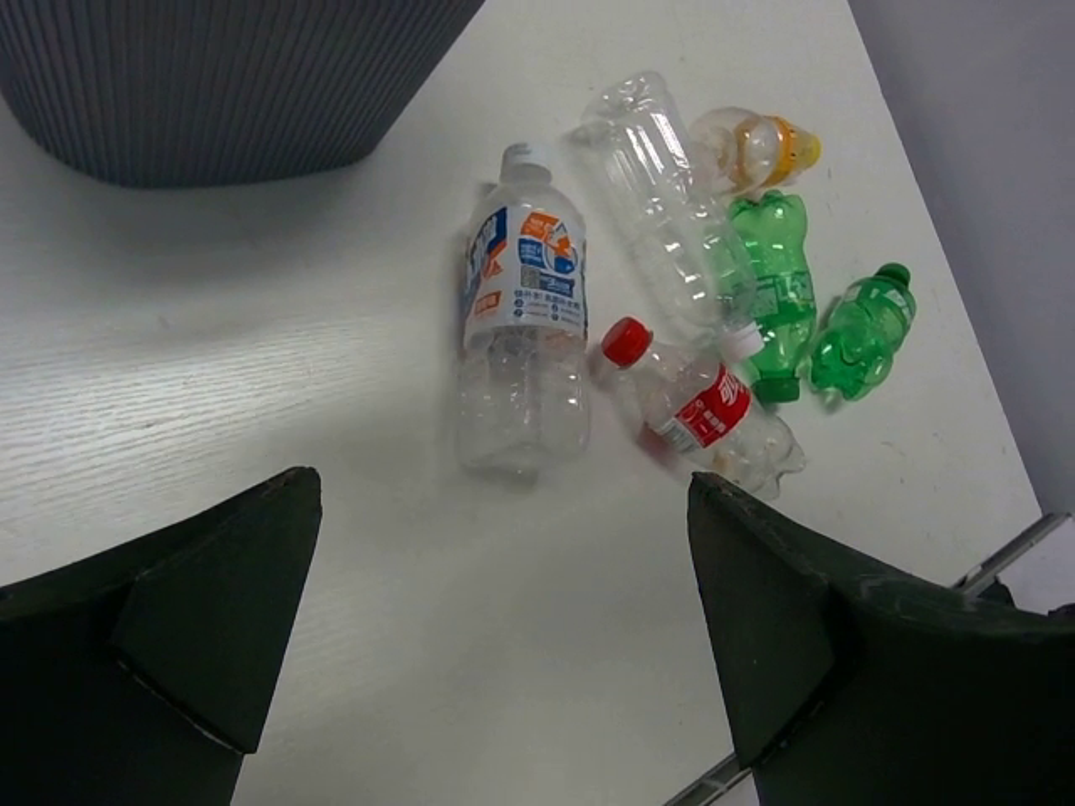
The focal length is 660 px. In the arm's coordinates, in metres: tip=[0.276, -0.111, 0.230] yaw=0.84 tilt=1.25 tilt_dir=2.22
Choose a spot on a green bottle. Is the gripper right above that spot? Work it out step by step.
Green bottle: pixel (770, 225)
Going straight down, the gripper lands at: (298, 558)
Offset right in the picture: about 0.300 m
Offset up in the picture: about 0.256 m
Picture right, in the arm's axes = (cos(yaw), sin(yaw)) = (cos(0.84), sin(0.84)) = (0.667, 0.745)
Picture up, in the arm's axes = (-sin(yaw), cos(yaw)) = (-0.745, 0.667)
Move = offset right * picture right + offset up * picture up = 0.300 * (0.667, 0.745) + 0.256 * (-0.745, 0.667) = (0.009, 0.394) m
Target = tip + move = (0.276, -0.111) + (0.009, 0.394) = (0.285, 0.283) m
Distance to move = sqrt(0.009^2 + 0.394^2) = 0.394 m
Lined up (within 0.02 m)? 0.394 >= 0.02, so no
